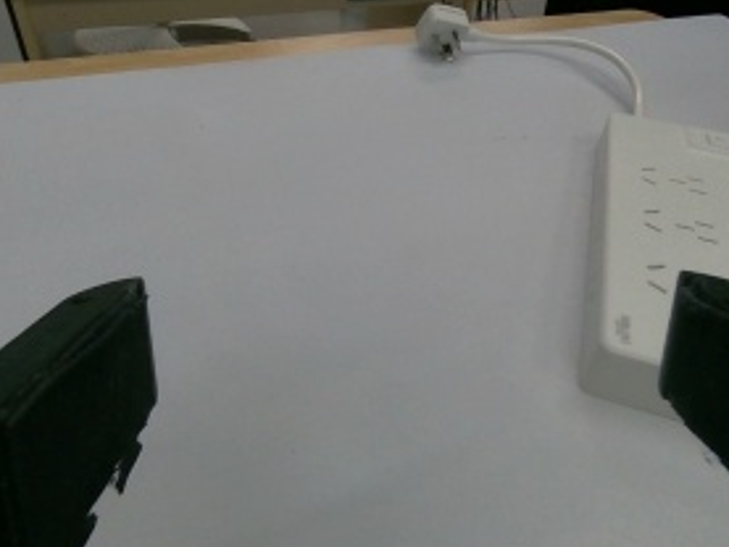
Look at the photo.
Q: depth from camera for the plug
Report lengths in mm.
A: That's 445mm.
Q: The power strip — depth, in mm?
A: Looks like 266mm.
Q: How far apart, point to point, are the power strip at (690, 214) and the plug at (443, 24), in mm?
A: Straight line: 258mm.
